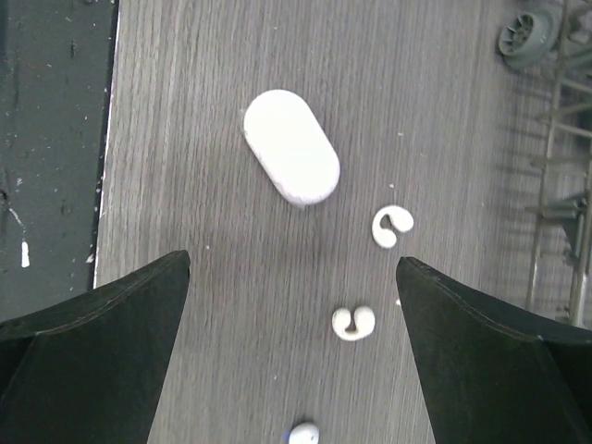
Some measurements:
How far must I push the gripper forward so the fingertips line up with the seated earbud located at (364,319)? 0.018m more.
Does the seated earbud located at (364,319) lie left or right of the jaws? That's right.
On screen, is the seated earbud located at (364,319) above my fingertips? No.
